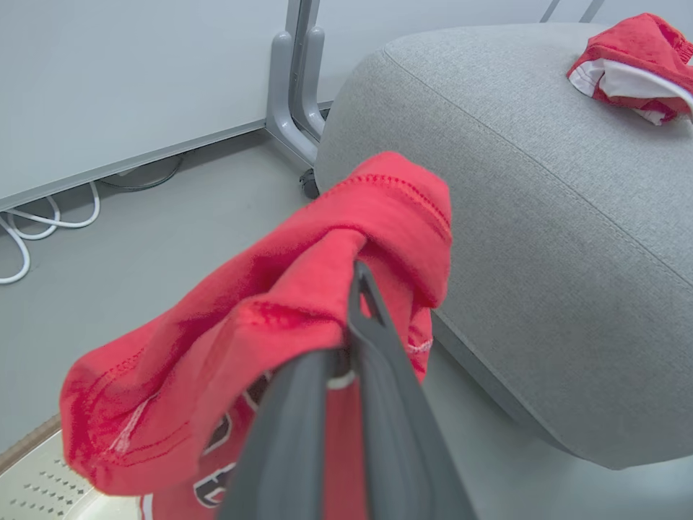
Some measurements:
Prompt: Find the distance between the red garment at pixel (265, 324) and the camera.
A. 76 mm
B. 29 mm
C. 47 mm
Response: A.

Prompt: From the camera's point of view, which is nearer: the spot at pixel (549, 370) or the seat at pixel (575, 216)?
A. the spot at pixel (549, 370)
B. the seat at pixel (575, 216)
Response: B.

Prompt: depth from camera for the spot at pixel (457, 210)
A. 149 mm
B. 235 mm
C. 373 mm
D. 94 mm
Response: C.

